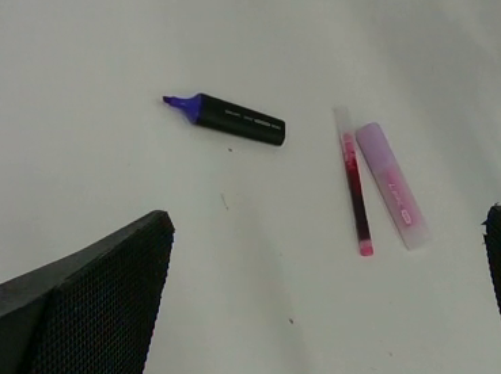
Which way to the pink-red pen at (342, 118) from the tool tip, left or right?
The answer is right.
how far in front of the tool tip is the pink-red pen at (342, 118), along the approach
Around 0.259 m forward.
